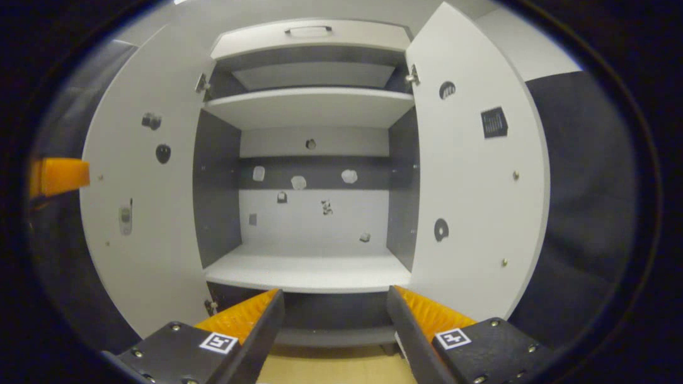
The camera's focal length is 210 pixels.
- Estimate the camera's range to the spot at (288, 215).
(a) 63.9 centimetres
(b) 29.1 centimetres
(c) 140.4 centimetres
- (a) 63.9 centimetres
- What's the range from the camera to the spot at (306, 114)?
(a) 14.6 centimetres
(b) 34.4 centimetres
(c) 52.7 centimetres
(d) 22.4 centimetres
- (c) 52.7 centimetres
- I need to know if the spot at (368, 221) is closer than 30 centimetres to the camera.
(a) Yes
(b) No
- (b) No
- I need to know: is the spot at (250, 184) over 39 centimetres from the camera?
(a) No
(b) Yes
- (b) Yes
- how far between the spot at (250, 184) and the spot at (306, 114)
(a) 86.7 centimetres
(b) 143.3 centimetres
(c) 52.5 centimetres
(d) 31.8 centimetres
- (d) 31.8 centimetres
